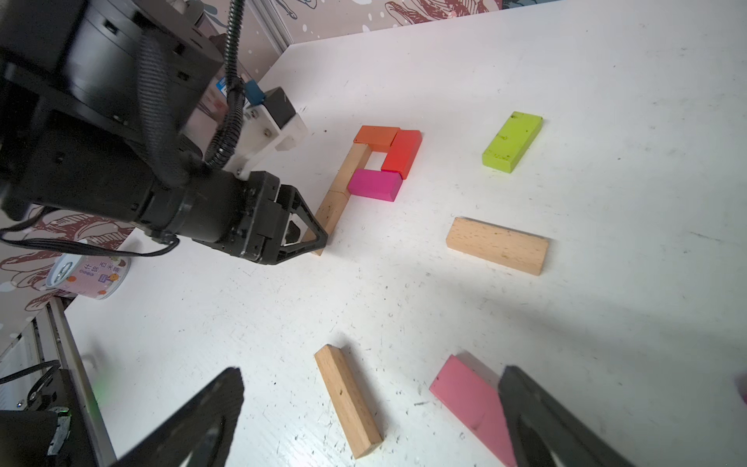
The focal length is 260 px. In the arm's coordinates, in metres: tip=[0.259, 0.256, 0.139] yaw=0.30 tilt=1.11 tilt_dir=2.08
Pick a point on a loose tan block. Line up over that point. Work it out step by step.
Loose tan block: at (347, 400)
Going straight down, the gripper lands at: (439, 404)
Gap right in the image ≈ -0.063 m
Gap up in the image ≈ 0.002 m
Image right, in the arm's axes = (cos(yaw), sin(yaw)) = (cos(0.30), sin(0.30)) = (0.955, 0.296)
Image up, in the arm's axes = (-sin(yaw), cos(yaw)) = (-0.296, 0.955)
Move = gap right × image right + gap up × image up = -0.063 × (0.955, 0.296) + 0.002 × (-0.296, 0.955) = (-0.061, -0.017) m
Goal = tip + move = (0.259, 0.256) + (-0.061, -0.017) = (0.198, 0.239) m
Distance to move = √((-0.061)² + (-0.017)²) = 0.063 m
Already lined up (within 0.02 m)? 0.063 ≥ 0.02, so no
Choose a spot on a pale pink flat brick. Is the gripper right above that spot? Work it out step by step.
Pale pink flat brick: at (465, 396)
Going straight down, the gripper lands at: (439, 404)
Gap right in the image ≈ 0.020 m
Gap up in the image ≈ 0.003 m
Image right, in the arm's axes = (cos(yaw), sin(yaw)) = (cos(0.30), sin(0.30)) = (0.955, 0.296)
Image up, in the arm's axes = (-sin(yaw), cos(yaw)) = (-0.296, 0.955)
Move = gap right × image right + gap up × image up = 0.020 × (0.955, 0.296) + 0.003 × (-0.296, 0.955) = (0.018, 0.009) m
Goal = tip + move = (0.259, 0.256) + (0.018, 0.009) = (0.277, 0.265) m
Distance to move = √(0.018² + 0.009²) = 0.02012 m
Lined up (within 0.02 m)? 0.02012 ≥ 0.02, so no
